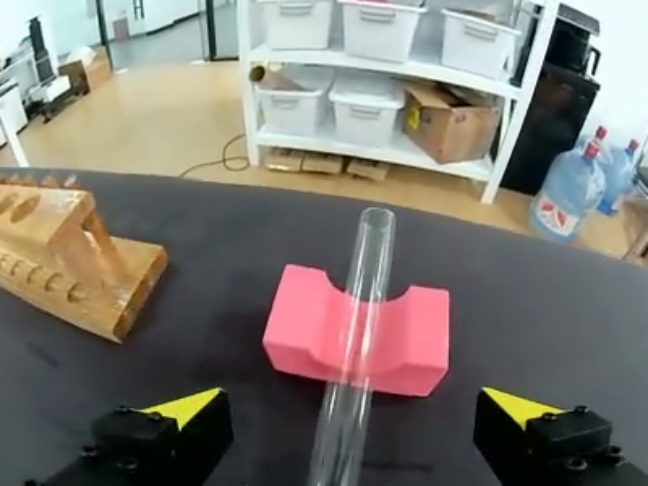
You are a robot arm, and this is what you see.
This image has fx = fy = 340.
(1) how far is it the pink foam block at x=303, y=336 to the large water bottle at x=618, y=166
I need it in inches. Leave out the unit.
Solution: 76.4
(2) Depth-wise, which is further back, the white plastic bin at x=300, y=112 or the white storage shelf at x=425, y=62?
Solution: white plastic bin
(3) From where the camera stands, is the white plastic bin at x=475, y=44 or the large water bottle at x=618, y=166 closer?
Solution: white plastic bin
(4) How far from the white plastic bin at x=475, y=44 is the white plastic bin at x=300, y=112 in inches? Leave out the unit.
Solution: 30.5
